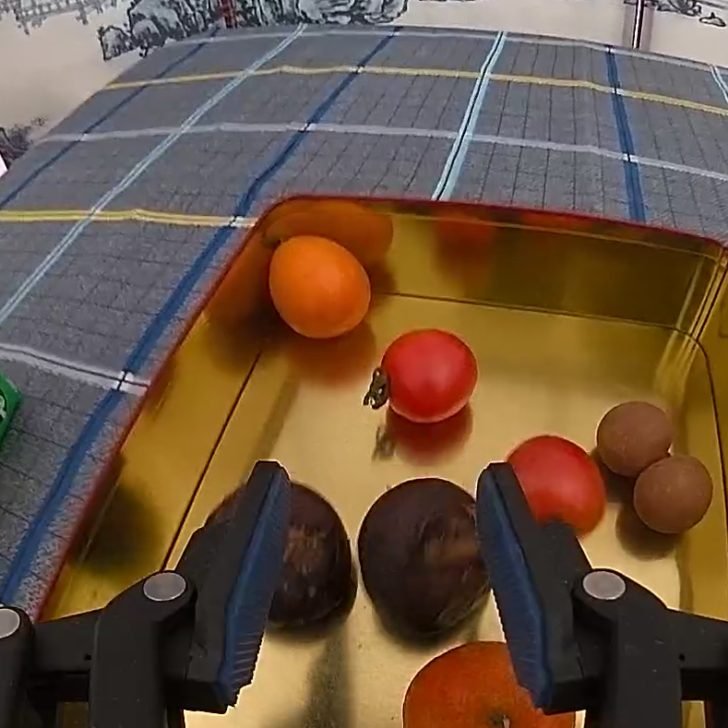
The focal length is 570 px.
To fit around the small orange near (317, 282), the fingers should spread 37 mm.
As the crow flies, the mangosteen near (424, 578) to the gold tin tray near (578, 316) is 131 mm.
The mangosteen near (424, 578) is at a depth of 130 mm.
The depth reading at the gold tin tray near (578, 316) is 220 mm.
